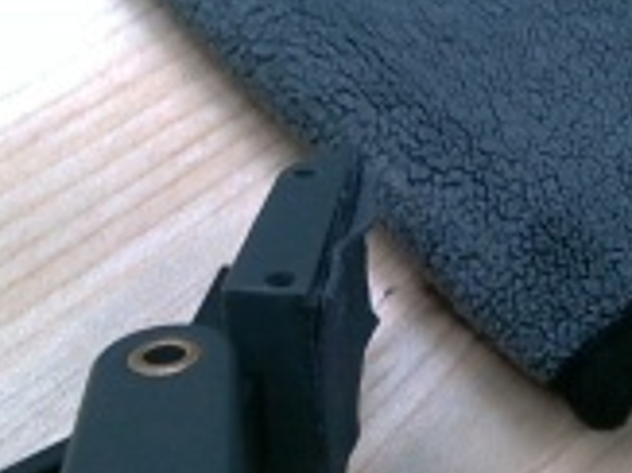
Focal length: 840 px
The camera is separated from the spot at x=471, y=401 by 4.6 inches.
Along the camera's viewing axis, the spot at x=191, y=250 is 5.1 inches out.
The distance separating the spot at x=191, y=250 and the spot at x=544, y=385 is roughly 2.2 inches.
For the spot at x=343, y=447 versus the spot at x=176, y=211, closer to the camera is the spot at x=343, y=447.
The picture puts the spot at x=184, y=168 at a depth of 5.4 inches.
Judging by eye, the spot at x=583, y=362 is 4.6 inches from the camera.
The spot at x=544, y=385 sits 4.6 inches from the camera.
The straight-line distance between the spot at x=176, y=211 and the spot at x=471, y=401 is 2.1 inches.
